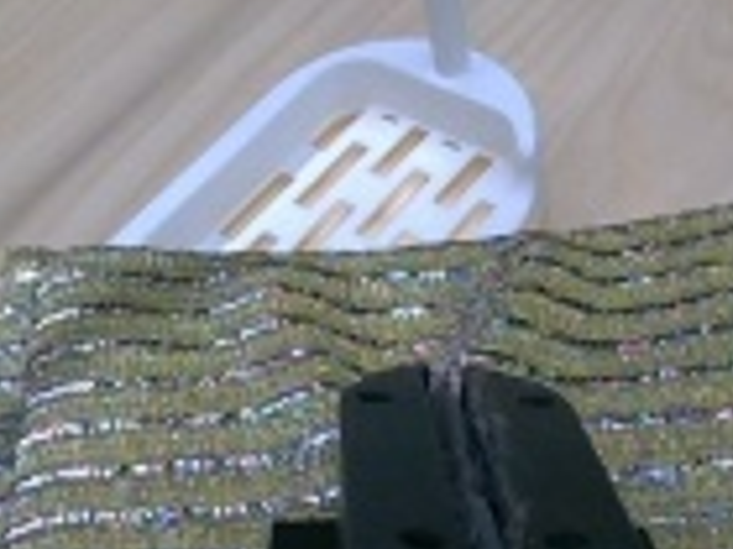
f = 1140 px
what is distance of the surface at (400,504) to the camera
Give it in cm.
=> Approximately 8.6 cm.
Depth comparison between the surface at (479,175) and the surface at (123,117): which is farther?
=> The surface at (123,117).
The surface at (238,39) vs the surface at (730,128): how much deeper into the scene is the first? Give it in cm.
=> Approximately 4.7 cm.
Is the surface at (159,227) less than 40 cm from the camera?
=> Yep.
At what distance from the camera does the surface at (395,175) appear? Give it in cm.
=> Approximately 25.5 cm.
